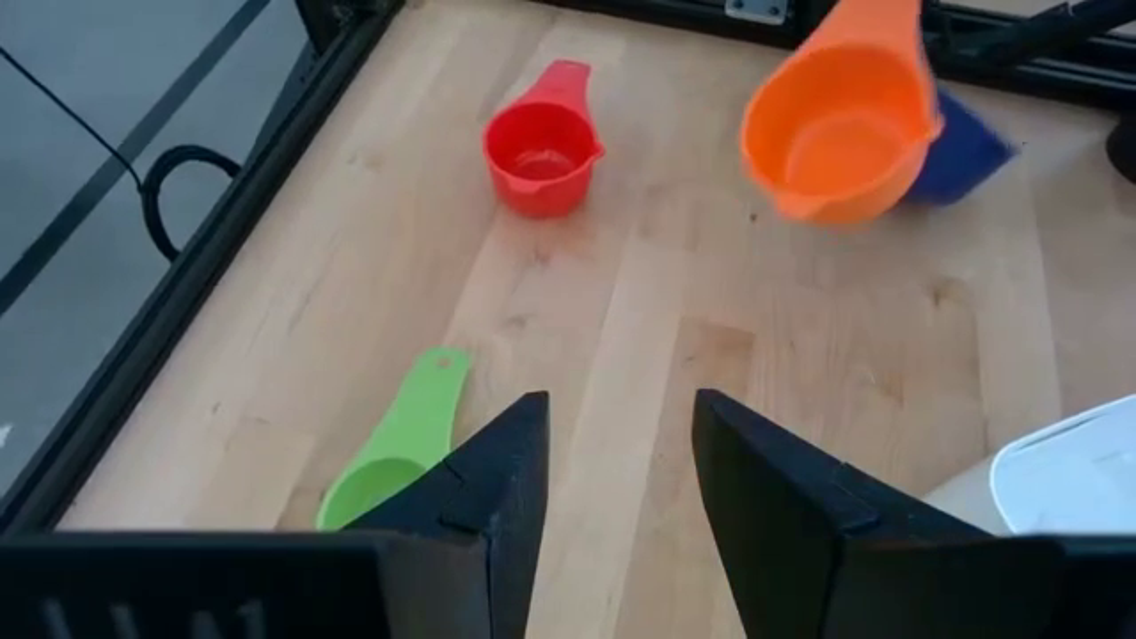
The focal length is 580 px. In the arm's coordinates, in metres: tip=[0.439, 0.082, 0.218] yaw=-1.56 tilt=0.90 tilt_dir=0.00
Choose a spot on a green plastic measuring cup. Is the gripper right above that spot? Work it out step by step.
Green plastic measuring cup: pixel (409, 444)
Going straight down, the gripper lands at: (586, 583)
Error right in the picture: about -0.091 m
Error up in the picture: about 0.061 m
Picture right, in the arm's axes = (cos(yaw), sin(yaw)) = (cos(-1.56), sin(-1.56)) = (0.011, -1.000)
Picture up, in the arm's axes = (-sin(yaw), cos(yaw)) = (1.000, 0.011)
Move = error right * picture right + error up * picture up = -0.091 * (0.011, -1.000) + 0.061 * (1.000, 0.011) = (0.060, 0.092) m
Target = tip + move = (0.439, 0.082) + (0.060, 0.092) = (0.499, 0.174) m
Distance to move = sqrt(0.060^2 + 0.092^2) = 0.110 m
Lined up (within 0.02 m)? 0.110 >= 0.02, so no
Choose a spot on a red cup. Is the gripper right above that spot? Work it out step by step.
Red cup: pixel (542, 139)
Going straight down, the gripper lands at: (586, 583)
Error right in the picture: about -0.030 m
Error up in the picture: about 0.281 m
Picture right, in the arm's axes = (cos(yaw), sin(yaw)) = (cos(-1.56), sin(-1.56)) = (0.011, -1.000)
Picture up, in the arm's axes = (-sin(yaw), cos(yaw)) = (1.000, 0.011)
Move = error right * picture right + error up * picture up = -0.030 * (0.011, -1.000) + 0.281 * (1.000, 0.011) = (0.281, 0.033) m
Target = tip + move = (0.439, 0.082) + (0.281, 0.033) = (0.720, 0.115) m
Distance to move = sqrt(0.281^2 + 0.033^2) = 0.283 m
Lined up (within 0.02 m)? 0.283 >= 0.02, so no
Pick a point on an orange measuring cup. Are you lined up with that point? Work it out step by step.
Orange measuring cup: pixel (842, 125)
Going straight down, the gripper lands at: (586, 583)
Error right in the picture: about 0.119 m
Error up in the picture: about 0.184 m
Picture right, in the arm's axes = (cos(yaw), sin(yaw)) = (cos(-1.56), sin(-1.56)) = (0.011, -1.000)
Picture up, in the arm's axes = (-sin(yaw), cos(yaw)) = (1.000, 0.011)
Move = error right * picture right + error up * picture up = 0.119 * (0.011, -1.000) + 0.184 * (1.000, 0.011) = (0.185, -0.117) m
Target = tip + move = (0.439, 0.082) + (0.185, -0.117) = (0.624, -0.035) m
Distance to move = sqrt(0.185^2 + (-0.117)^2) = 0.219 m
Lined up (within 0.02 m)? 0.219 >= 0.02, so no
